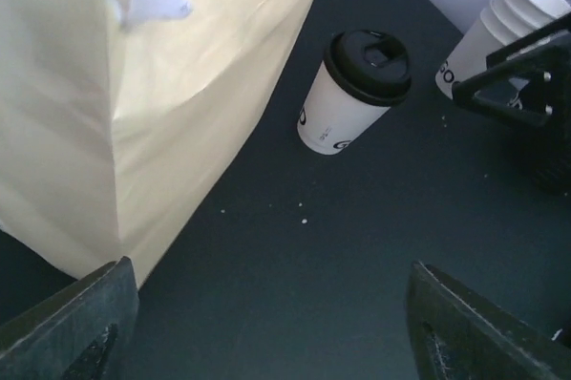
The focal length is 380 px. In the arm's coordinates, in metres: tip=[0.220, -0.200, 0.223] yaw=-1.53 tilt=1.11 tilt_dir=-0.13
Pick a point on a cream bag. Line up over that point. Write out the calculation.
Cream bag: at (103, 125)
Spot straight below the gripper: (174, 373)
Gap right in the image ≈ -0.049 m
Gap up in the image ≈ 0.032 m
Image right, in the arm's axes = (cos(yaw), sin(yaw)) = (cos(-1.53), sin(-1.53)) = (0.041, -0.999)
Image up, in the arm's axes = (-sin(yaw), cos(yaw)) = (0.999, 0.041)
Move = gap right × image right + gap up × image up = -0.049 × (0.041, -0.999) + 0.032 × (0.999, 0.041) = (0.030, 0.050) m
New position = tip + move = (0.220, -0.200) + (0.030, 0.050) = (0.250, -0.150) m
Length of the move = √(0.030² + 0.050²) = 0.058 m
Lined up to begin with (within 0.02 m)? 0.058 ≥ 0.02, so no
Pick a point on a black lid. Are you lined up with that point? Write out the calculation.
Black lid: at (367, 61)
Spot straight below the gripper: (174, 373)
Gap right in the image ≈ 0.114 m
Gap up in the image ≈ 0.231 m
Image right, in the arm's axes = (cos(yaw), sin(yaw)) = (cos(-1.53), sin(-1.53)) = (0.041, -0.999)
Image up, in the arm's axes = (-sin(yaw), cos(yaw)) = (0.999, 0.041)
Move = gap right × image right + gap up × image up = 0.114 × (0.041, -0.999) + 0.231 × (0.999, 0.041) = (0.235, -0.104) m
New position = tip + move = (0.220, -0.200) + (0.235, -0.104) = (0.455, -0.304) m
Length of the move = √(0.235² + (-0.104)²) = 0.257 m
Lined up (within 0.02 m)? 0.257 ≥ 0.02, so no
